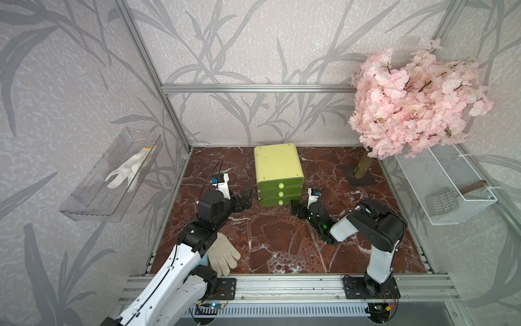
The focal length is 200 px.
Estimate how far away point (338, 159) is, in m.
1.172
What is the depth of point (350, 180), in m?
1.074
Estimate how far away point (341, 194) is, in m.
1.020
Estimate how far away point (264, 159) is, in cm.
86.9
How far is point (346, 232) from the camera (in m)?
0.641
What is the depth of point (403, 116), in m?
0.699
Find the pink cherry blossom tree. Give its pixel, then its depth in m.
(402, 106), 0.680 m
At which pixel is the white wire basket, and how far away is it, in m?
(441, 179), 0.654 m
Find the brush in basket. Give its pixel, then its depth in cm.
(441, 203), 87.1 cm
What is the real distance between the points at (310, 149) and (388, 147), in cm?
52.0
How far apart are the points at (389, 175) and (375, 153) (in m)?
0.429
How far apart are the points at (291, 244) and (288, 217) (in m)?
0.126
